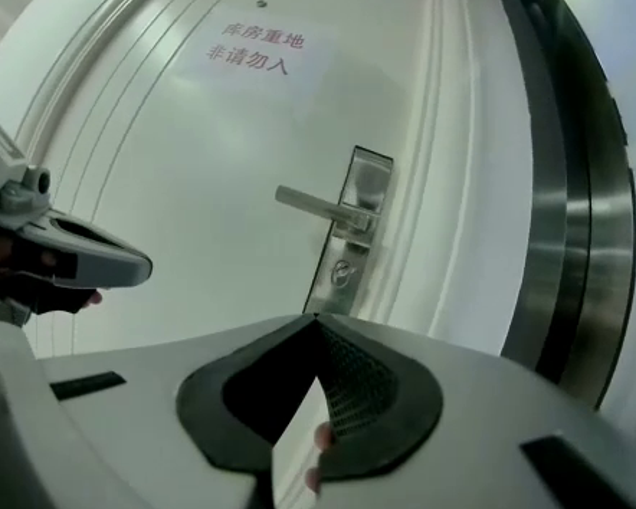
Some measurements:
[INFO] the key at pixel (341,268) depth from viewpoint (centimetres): 33
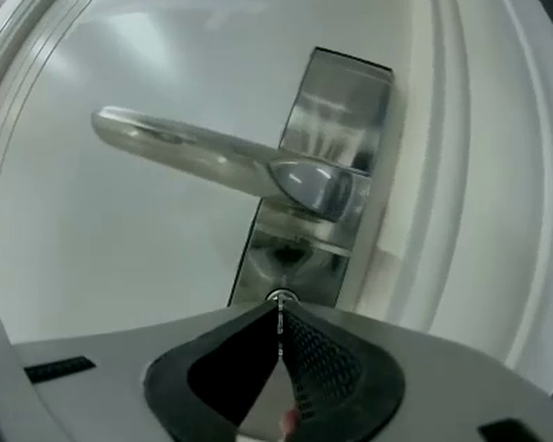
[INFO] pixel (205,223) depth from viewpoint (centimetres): 15
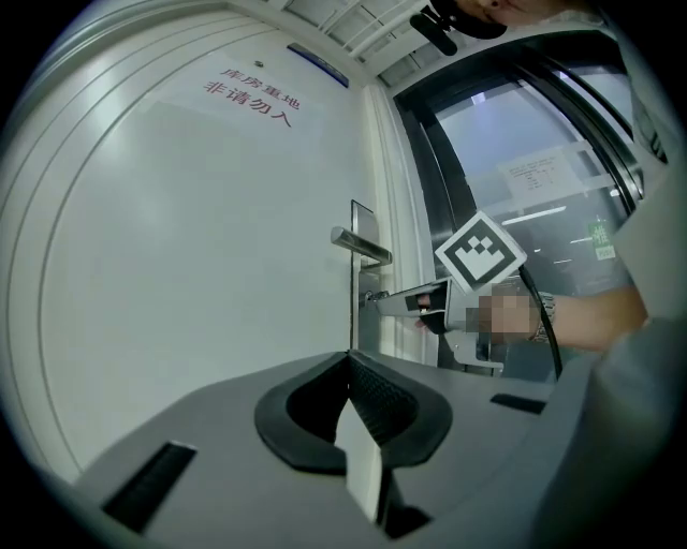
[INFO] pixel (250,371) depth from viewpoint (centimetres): 15
